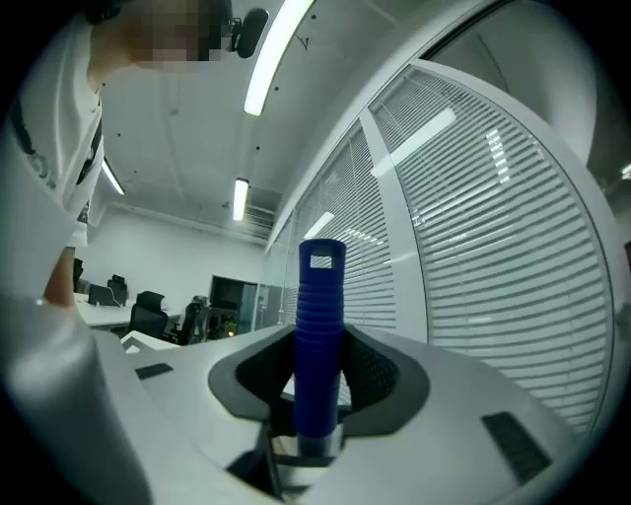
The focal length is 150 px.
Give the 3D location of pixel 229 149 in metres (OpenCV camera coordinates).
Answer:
(-1.591, -1.828, 2.075)

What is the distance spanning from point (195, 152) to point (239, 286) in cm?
320.0

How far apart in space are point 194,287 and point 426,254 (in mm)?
4213

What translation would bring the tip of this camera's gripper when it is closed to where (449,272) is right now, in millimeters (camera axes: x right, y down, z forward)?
(299, -9, 165)

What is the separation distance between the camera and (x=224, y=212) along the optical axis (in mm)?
3487

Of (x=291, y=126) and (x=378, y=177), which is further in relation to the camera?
(x=291, y=126)

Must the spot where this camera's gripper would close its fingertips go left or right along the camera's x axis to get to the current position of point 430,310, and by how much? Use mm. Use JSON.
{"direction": "right", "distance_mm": 268}

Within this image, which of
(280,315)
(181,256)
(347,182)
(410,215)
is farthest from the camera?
(181,256)

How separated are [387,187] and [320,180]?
85.4cm

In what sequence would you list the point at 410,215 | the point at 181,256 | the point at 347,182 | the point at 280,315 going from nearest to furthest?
the point at 410,215 < the point at 347,182 < the point at 280,315 < the point at 181,256

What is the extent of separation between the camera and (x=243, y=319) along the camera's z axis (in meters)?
3.455

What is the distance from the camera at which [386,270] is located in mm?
434

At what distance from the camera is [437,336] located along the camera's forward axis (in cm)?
25.7

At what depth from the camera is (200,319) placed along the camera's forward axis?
2.160 meters

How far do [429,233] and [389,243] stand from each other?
0.416 feet

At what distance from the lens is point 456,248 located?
26.5cm

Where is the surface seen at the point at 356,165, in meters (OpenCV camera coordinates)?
(0.199, -0.474, 0.723)

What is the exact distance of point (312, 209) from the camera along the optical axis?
1.233 meters

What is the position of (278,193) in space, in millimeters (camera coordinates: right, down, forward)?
(-952, -1377, 3258)

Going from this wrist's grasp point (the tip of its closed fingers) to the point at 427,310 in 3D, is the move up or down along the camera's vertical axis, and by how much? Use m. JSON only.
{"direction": "down", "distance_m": 0.083}

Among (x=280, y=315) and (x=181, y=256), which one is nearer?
(x=280, y=315)

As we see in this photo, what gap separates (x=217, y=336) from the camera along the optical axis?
302.2 centimetres

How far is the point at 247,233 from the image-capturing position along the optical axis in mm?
3600

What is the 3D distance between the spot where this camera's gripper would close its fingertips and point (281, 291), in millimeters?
1502

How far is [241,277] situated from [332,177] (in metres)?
3.510

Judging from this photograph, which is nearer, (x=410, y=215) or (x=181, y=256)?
(x=410, y=215)

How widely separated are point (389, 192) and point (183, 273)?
425.4 cm
